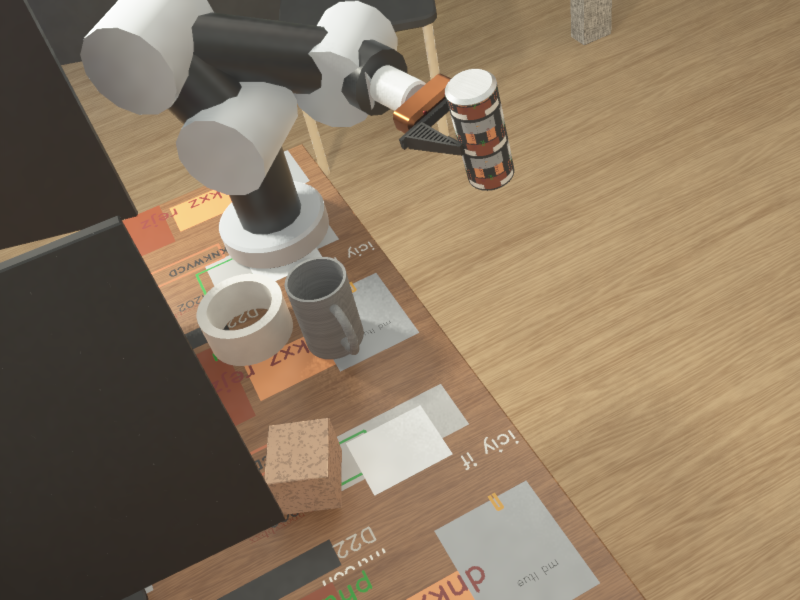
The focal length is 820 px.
Estimate, in the real 3D scene, the distance from the box seen at (304, 466) to the can seen at (480, 128).
Answer:
approx. 37.9 centimeters
What's the depth of the mug seen at (327, 310) in this frame?
Answer:
approx. 85.2 centimeters
What's the range from the camera to the can seen at (480, 128)?
Answer:
approx. 83.4 centimeters
Can you tell me which is farther away, the spot at (598, 416) or the box seen at (304, 466)?
Answer:
the spot at (598, 416)
distance from camera to the spot at (205, 316)?
Answer:
approx. 91.9 centimeters
Between the spot at (346, 0) and the spot at (334, 475), which is further from where the shot was taken?
Answer:
the spot at (346, 0)
i need the depth for the spot at (213, 416)
Answer:
approx. 54.1 centimeters
distance from camera to the spot at (646, 353)?
Answer:
approx. 186.3 centimeters
